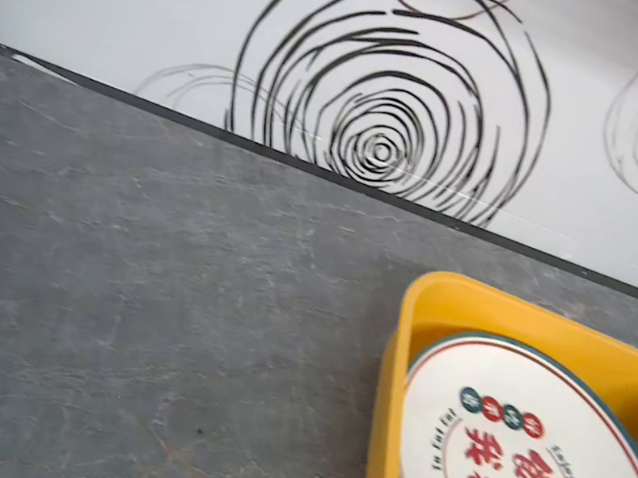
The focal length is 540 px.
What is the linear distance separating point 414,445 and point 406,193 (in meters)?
0.307

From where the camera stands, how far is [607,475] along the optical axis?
38.5 cm

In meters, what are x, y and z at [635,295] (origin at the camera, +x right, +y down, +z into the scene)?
(0.357, 0.062, 0.634)

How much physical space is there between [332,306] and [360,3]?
25.0 cm

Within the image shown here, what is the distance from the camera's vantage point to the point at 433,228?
54.8cm

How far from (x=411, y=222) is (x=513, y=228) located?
147mm

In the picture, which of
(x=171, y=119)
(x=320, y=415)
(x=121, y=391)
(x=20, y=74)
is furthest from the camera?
(x=171, y=119)

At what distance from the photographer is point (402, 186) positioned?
596 millimetres

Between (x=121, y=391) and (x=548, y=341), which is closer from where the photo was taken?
(x=121, y=391)

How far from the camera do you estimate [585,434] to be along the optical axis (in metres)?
0.402

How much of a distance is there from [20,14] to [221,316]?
35.1cm

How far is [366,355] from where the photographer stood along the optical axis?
421 millimetres

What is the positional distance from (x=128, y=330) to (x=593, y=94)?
452mm

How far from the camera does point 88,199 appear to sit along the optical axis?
41.7 cm

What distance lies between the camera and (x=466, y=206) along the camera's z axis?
0.606 meters

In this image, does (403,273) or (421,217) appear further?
(421,217)

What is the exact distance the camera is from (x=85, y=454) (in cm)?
30.4

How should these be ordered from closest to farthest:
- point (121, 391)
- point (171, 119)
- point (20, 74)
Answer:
point (121, 391)
point (20, 74)
point (171, 119)

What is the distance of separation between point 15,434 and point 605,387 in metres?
0.426

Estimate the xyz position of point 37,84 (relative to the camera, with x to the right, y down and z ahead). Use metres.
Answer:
(-0.253, -0.129, 0.476)

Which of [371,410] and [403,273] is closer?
[371,410]

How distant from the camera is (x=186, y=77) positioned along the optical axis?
537mm

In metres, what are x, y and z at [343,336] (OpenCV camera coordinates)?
(0.018, 0.073, 0.425)
